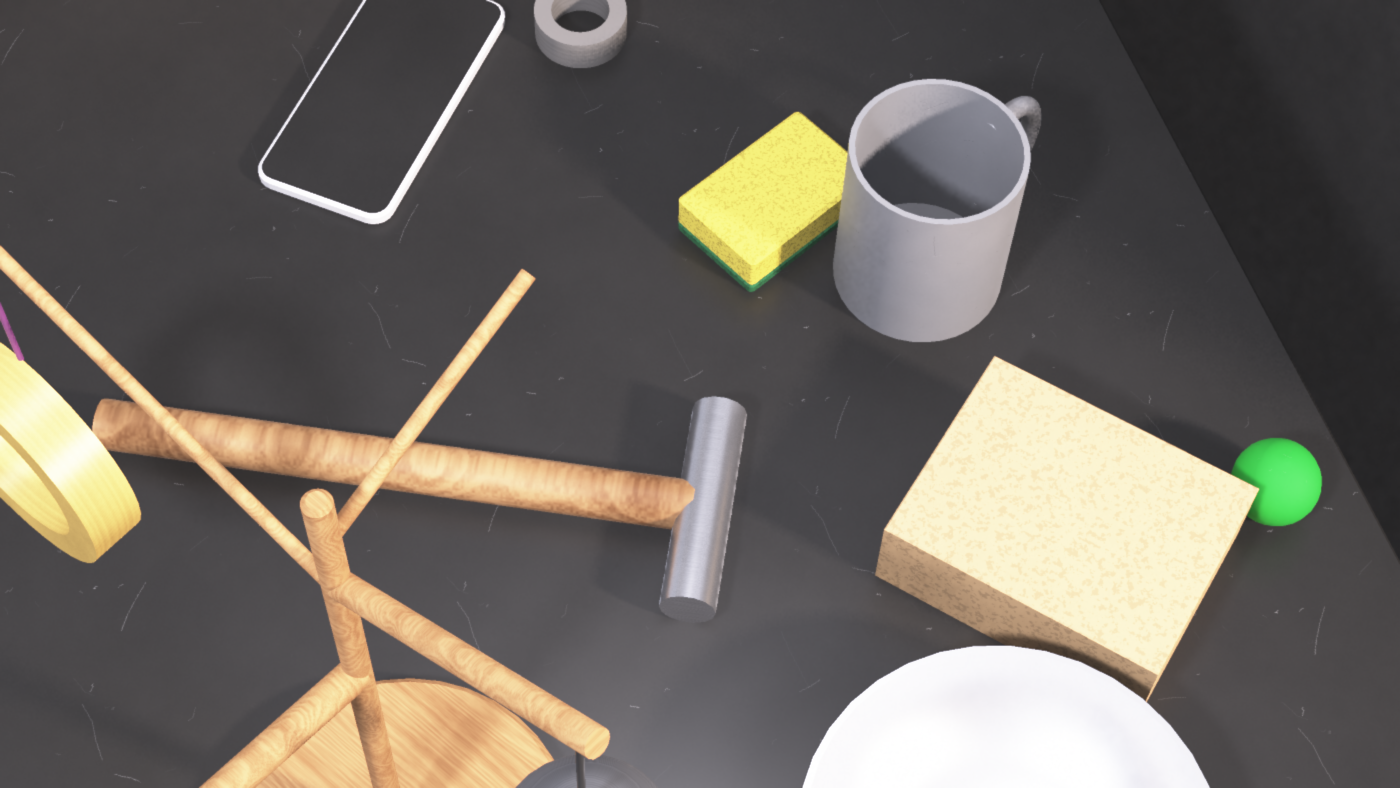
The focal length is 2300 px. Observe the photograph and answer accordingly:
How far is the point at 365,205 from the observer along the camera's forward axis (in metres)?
1.202

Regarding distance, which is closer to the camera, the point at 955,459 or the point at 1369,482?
the point at 955,459

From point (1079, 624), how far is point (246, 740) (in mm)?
384

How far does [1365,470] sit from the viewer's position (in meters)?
1.593

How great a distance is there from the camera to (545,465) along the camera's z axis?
1.105m

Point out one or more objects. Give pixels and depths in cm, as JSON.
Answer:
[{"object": "mug", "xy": [934, 176], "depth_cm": 119.5}, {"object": "ball", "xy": [1279, 480], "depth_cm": 109.3}]

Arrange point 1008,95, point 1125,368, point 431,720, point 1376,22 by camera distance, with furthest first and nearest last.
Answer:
1. point 1376,22
2. point 1008,95
3. point 1125,368
4. point 431,720

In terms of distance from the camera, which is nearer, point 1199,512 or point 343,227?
point 1199,512

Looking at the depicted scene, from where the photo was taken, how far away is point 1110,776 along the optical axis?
3.405ft

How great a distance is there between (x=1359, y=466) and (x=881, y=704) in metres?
0.689

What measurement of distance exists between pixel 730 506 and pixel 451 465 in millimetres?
135

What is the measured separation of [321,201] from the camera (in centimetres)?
120.5

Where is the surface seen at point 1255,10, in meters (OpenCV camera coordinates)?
(0.381, -0.263, 1.577)

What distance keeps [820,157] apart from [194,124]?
337 millimetres

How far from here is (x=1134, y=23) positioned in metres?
1.781

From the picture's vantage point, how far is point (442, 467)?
1.103 meters

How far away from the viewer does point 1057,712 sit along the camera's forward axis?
104.5 cm

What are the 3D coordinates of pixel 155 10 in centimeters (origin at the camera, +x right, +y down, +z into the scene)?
(-30.2, -21.3, 127.8)
